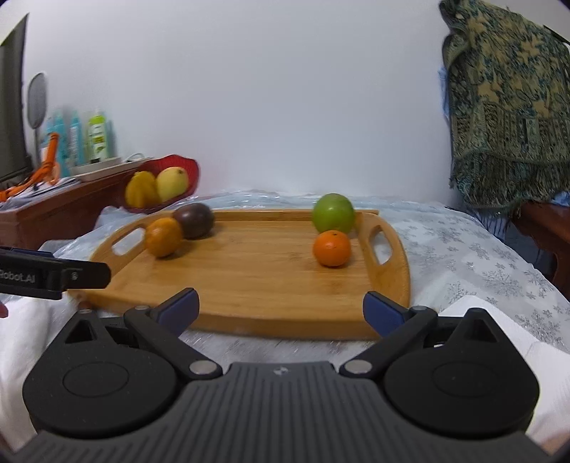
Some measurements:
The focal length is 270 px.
is the spot at <219, 290> further away than 400 mm from cam
[a] Yes
[b] No
-> b
please estimate depth for the spot at <420, 44>
[a] 1060 mm
[b] 553 mm
-> b
Work out whether the spot at <376, 50> or the spot at <385, 345> is the more distant one.
[a] the spot at <385, 345>
[b] the spot at <376, 50>
-> b
Guess how far the spot at <109, 32> is from the lens.
[a] 1334 mm
[b] 310 mm
[c] 644 mm
[d] 2766 mm
-> c
Which object, the spot at <159, 314> or the spot at <445, 113>, has more distance to the camera?
[a] the spot at <445, 113>
[b] the spot at <159, 314>
-> a
